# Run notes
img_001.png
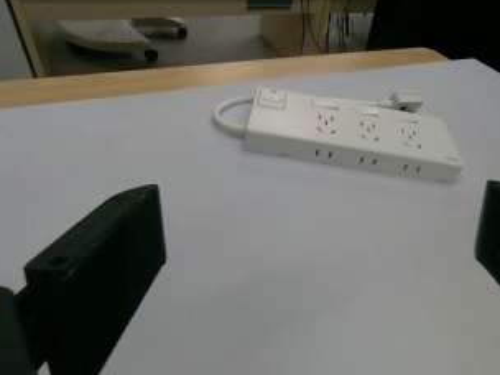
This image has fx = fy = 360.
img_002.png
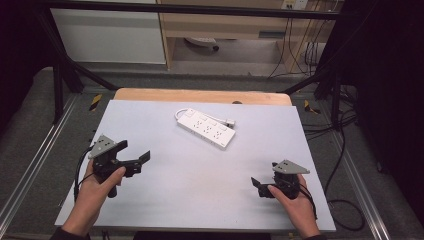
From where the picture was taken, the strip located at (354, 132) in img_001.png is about 35.4 cm away.
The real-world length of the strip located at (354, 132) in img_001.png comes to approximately 25.1 cm.
